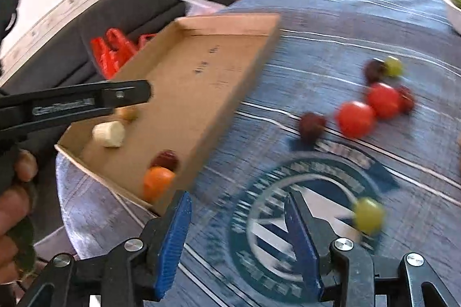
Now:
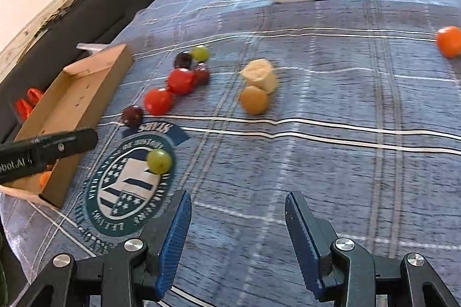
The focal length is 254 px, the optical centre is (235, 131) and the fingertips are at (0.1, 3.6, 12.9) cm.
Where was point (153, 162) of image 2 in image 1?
[364, 216]
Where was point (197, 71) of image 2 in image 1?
[404, 96]
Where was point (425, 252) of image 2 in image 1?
out of view
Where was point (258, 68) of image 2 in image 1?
out of view
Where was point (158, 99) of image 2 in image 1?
[358, 118]
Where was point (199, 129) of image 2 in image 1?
[409, 179]
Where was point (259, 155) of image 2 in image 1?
out of view
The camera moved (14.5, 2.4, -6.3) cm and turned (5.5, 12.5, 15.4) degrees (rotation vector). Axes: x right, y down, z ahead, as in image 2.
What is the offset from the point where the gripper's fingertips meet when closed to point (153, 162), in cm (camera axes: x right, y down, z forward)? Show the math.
Match in image 1: (364, 216)
Lens distortion: too large to triangulate
Estimated depth: about 22.2 cm
Right of the camera: about -7.5 cm
Down from the camera: about 2.9 cm
From the fingertips = (right, down, depth) - fingertips = (-7.5, 2.9, 22.2) - (0.1, 3.6, 12.9) = (-7.6, -0.7, 9.3) cm
Between the fingers? no
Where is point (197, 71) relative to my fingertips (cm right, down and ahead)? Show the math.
Match in image 1: (404, 96)
Lens distortion: too large to triangulate
Estimated depth: about 28.7 cm
Right of the camera: about -4.5 cm
Down from the camera: about -6.9 cm
From the fingertips = (right, down, depth) - fingertips = (-4.5, -6.9, 28.7) - (0.1, 3.6, 12.9) = (-4.6, -10.5, 15.8) cm
Between the fingers? no
